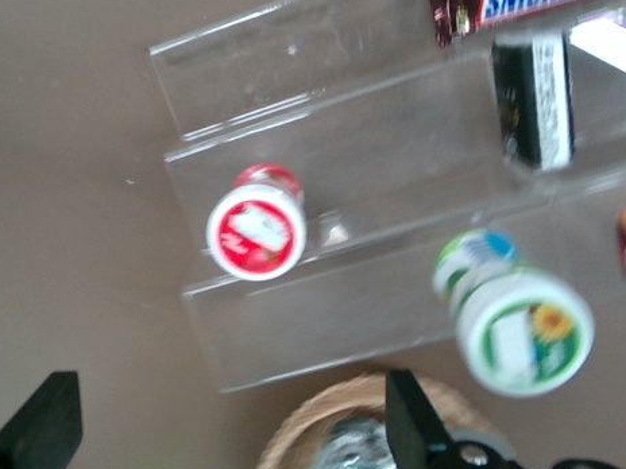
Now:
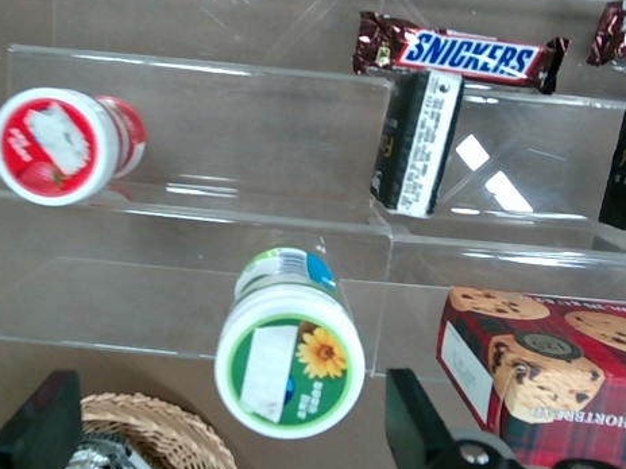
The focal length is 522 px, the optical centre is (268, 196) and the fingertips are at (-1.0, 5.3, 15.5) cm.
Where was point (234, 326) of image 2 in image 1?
[474, 328]
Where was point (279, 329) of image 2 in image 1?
[509, 318]
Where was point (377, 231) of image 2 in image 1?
[533, 193]
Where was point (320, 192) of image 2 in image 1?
[459, 166]
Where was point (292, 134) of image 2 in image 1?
[416, 130]
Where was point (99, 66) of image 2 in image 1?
[239, 144]
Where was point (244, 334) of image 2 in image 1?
[484, 332]
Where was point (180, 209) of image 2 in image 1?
[364, 238]
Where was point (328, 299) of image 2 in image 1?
[535, 278]
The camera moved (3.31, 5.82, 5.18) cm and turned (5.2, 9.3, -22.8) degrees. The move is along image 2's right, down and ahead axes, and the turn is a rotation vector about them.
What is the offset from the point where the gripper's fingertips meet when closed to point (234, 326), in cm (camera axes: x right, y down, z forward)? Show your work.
Match in image 1: (474, 328)
Lens distortion: small
With the camera's turn undone = (474, 328) rotated by (-5.2, -9.3, 22.8) degrees = (314, 426)
Disparity in y = 426 - 326 = 100 px
Pixels from centre = 426 - 196 = 230 px
Depth = (focal length * move down - pixels from centre * move ahead) / disparity = (522 * 5.82 - 230 * 5.18) / 100 = (3038.04 - 1191.4) / 100 = 1846.64 / 100 = 18.5 cm
Right of the camera = (x - centre x) * depth / focal length = (234 - 268) * 18.5 / 522 = -1.2 cm
Down from the camera = (y - centre y) * depth / focal length = (326 - 196) * 18.5 / 522 = 4.6 cm
From the fingertips = (right, down, depth) - fingertips = (-1.2, 4.6, 18.5) - (-1.0, 5.3, 15.5) = (-0.2, -0.7, 3.0) cm
Would closing now pinch that exact spot? no
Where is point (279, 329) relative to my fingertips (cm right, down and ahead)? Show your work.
Match in image 1: (509, 318)
Lens distortion: small
With the camera's turn undone = (509, 318) rotated by (-5.2, -9.3, 22.8) degrees = (348, 427)
Disparity in y = 427 - 329 = 98 px
Pixels from centre = 427 - 196 = 231 px
Depth = (focal length * move down - pixels from centre * move ahead) / disparity = (522 * 5.82 - 231 * 5.18) / 98 = (3038.04 - 1196.58) / 98 = 1841.46 / 98 = 18.8 cm
Right of the camera = (x - centre x) * depth / focal length = (279 - 268) * 18.8 / 522 = 0.4 cm
Down from the camera = (y - centre y) * depth / focal length = (329 - 196) * 18.8 / 522 = 4.8 cm
From the fingertips = (right, down, depth) - fingertips = (0.4, 4.8, 18.8) - (-1.0, 5.3, 15.5) = (1.4, -0.5, 3.3) cm
Would closing now pinch that exact spot? no
